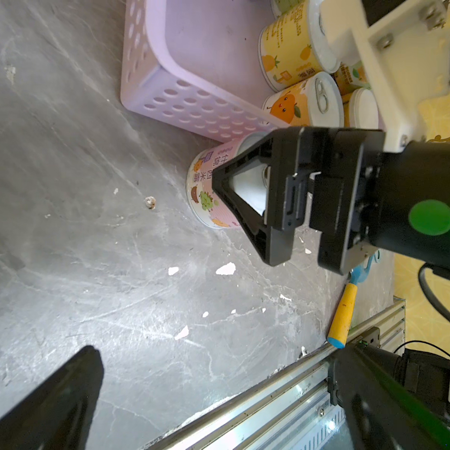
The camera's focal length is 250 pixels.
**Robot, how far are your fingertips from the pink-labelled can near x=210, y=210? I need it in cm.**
13.1

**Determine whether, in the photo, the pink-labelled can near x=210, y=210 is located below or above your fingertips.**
above

